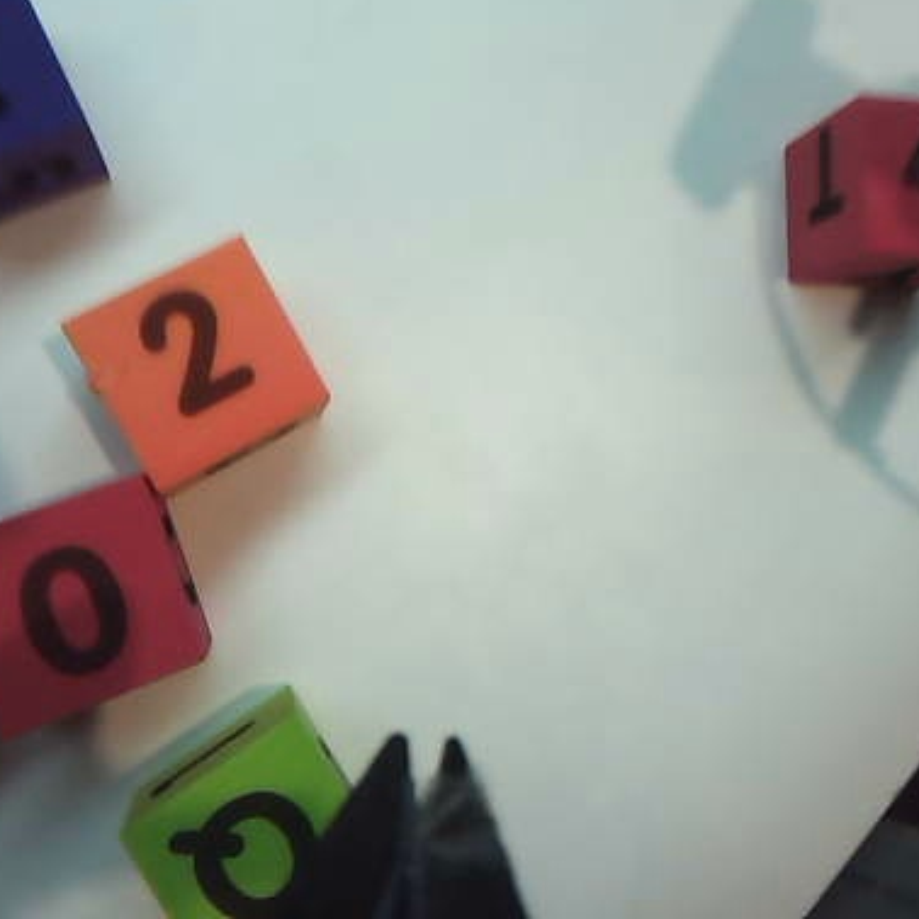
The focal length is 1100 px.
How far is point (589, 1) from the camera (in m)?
0.384
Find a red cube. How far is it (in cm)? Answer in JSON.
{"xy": [893, 188], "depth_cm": 34.7}
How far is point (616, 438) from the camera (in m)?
0.366
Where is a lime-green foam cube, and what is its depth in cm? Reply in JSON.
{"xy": [224, 822], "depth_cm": 27.5}
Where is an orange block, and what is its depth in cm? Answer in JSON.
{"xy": [198, 361], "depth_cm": 28.7}
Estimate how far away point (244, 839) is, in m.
0.276
